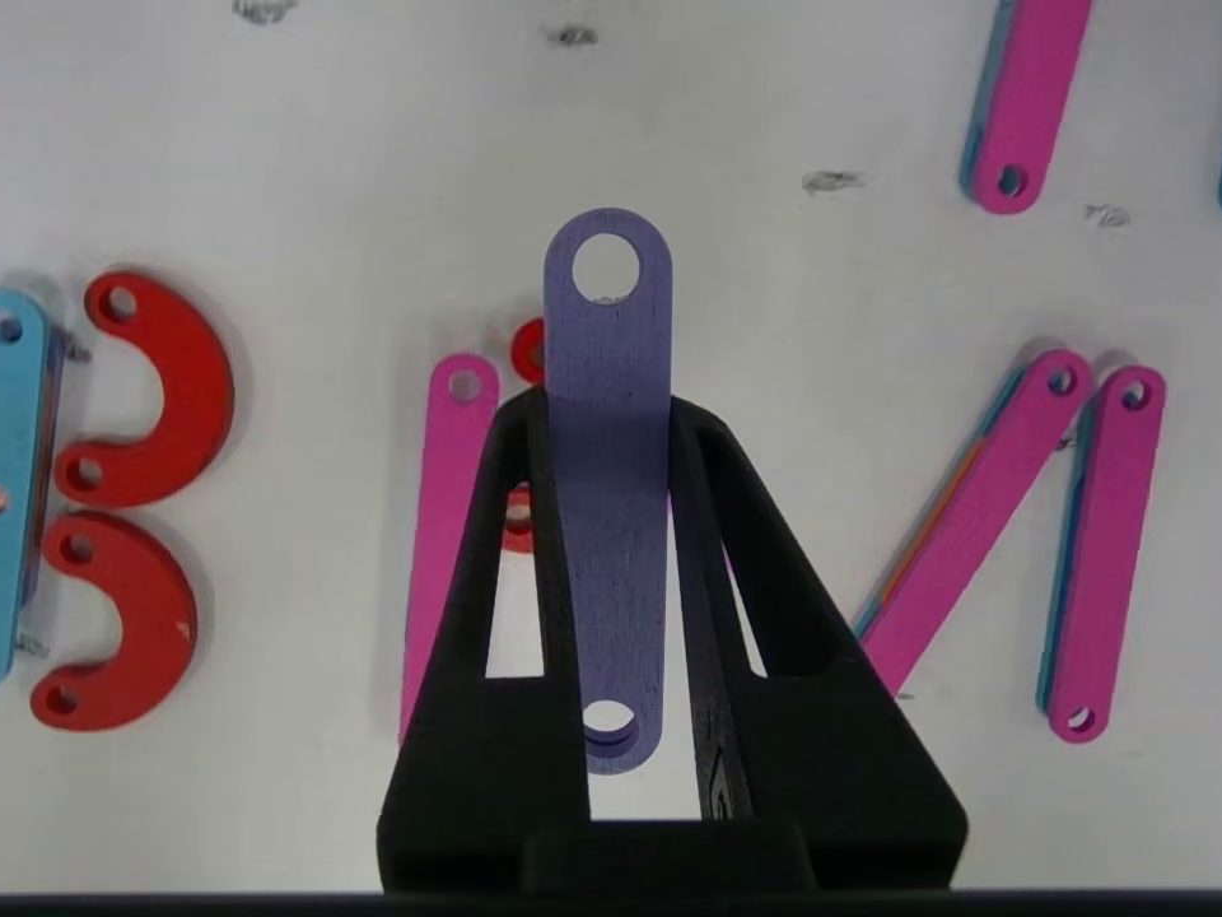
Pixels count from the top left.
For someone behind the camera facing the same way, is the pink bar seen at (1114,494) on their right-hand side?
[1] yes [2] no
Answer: 1
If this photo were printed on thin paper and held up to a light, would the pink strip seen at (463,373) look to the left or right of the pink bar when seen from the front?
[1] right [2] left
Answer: 2
